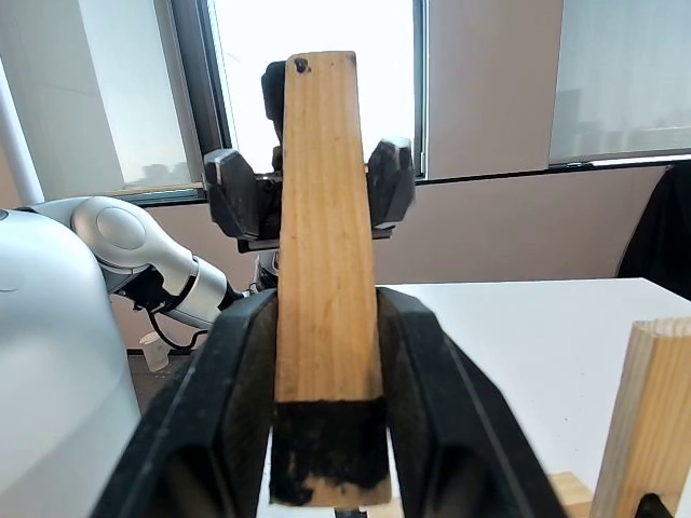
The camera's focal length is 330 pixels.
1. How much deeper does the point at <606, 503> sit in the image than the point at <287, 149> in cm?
6.1
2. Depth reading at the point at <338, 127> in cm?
12.2
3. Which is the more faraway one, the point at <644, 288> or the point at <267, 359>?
point at <644, 288>
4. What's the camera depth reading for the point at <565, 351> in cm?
52.6
